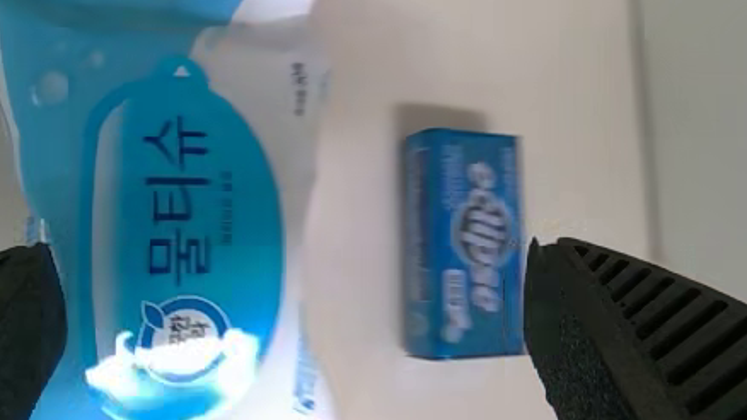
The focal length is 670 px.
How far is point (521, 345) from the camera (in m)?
0.23
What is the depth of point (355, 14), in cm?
23.8
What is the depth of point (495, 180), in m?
0.23
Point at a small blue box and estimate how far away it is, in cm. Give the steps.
Location: (464, 219)
Opposite edges: (463, 132), (463, 357)
Size in the image = 357 - 132 = 225 px
Real size ≈ 7.6 cm
Depth = focal length * real size / size in the image = 670 * 7.6 / 225 = 22.6 cm
